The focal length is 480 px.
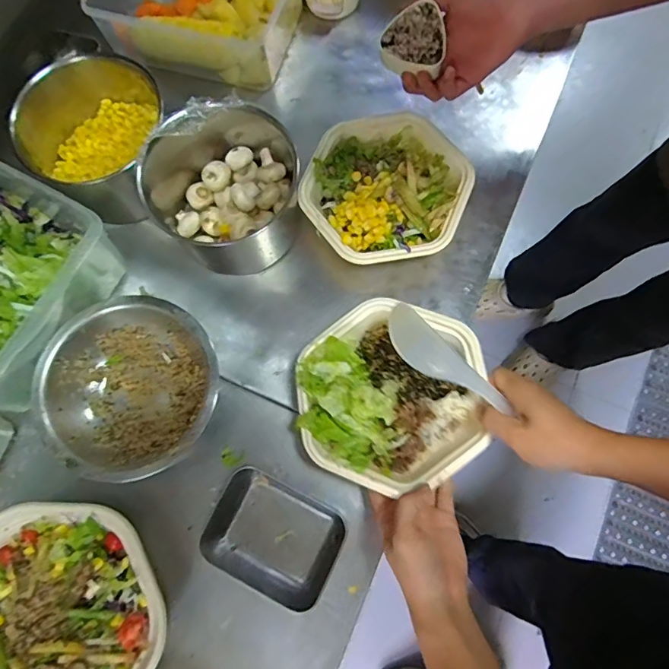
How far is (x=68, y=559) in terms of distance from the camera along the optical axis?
48.5cm

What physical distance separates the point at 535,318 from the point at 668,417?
44.8 centimetres

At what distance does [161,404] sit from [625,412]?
125.9 cm

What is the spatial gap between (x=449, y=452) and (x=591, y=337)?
692mm

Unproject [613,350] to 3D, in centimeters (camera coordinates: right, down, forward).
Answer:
(58.4, 3.3, 100.6)

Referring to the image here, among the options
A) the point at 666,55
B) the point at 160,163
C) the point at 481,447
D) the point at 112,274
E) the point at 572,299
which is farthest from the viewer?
the point at 666,55

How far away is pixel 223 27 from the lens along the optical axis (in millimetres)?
646

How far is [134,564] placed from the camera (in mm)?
486

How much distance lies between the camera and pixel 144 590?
48.3 cm

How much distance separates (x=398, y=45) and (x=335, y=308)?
0.977 feet

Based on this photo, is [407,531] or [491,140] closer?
[407,531]

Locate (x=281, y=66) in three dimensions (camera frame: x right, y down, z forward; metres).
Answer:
(-0.076, -0.387, 0.692)

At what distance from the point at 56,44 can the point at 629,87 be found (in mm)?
1859

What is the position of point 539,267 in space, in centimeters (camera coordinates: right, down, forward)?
(52.0, -16.9, 121.8)

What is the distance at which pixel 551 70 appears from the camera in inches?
26.74

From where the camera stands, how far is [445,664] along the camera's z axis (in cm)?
38.7

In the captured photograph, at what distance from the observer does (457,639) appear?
0.392 m

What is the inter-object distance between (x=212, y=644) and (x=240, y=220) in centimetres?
46.6

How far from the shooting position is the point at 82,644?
45.8 cm

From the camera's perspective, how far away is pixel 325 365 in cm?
50.4

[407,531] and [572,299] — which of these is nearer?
[407,531]

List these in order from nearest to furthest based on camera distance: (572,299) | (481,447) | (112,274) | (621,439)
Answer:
1. (621,439)
2. (481,447)
3. (112,274)
4. (572,299)

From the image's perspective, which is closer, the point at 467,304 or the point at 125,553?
the point at 125,553
